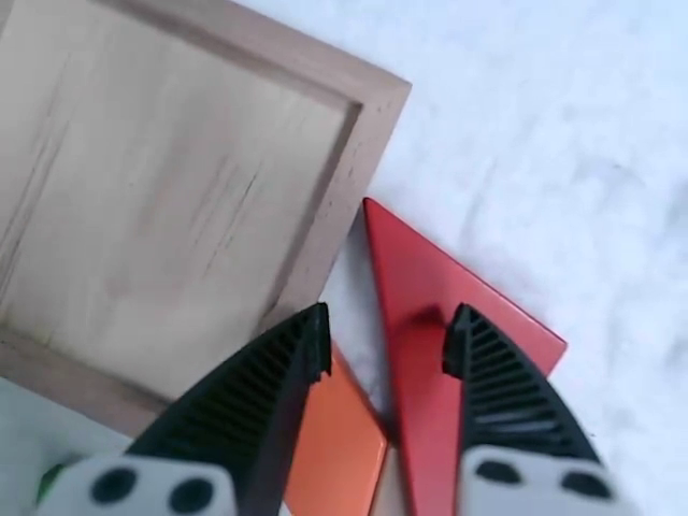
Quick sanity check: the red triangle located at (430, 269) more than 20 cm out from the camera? no
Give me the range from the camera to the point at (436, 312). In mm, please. 135 mm
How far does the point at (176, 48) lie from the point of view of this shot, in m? 0.135 m
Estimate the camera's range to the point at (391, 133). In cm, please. 13.2 cm
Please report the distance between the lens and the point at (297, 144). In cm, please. 13.7 cm
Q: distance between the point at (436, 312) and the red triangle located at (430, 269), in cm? 1.2 cm
